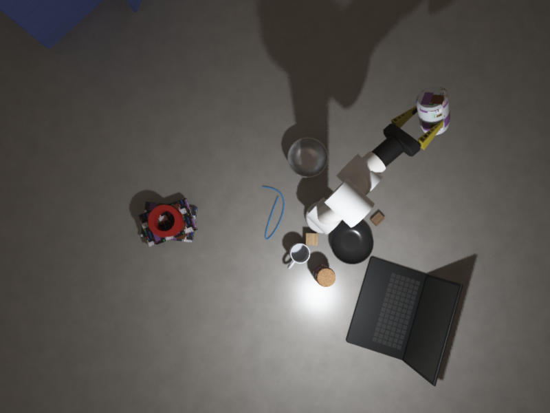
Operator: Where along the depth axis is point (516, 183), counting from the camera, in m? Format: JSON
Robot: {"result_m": 1.4}
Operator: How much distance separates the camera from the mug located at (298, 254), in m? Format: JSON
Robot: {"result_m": 1.3}
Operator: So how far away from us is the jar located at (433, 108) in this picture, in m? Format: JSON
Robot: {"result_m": 0.9}
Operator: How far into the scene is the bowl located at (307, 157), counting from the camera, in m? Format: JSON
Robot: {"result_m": 1.4}
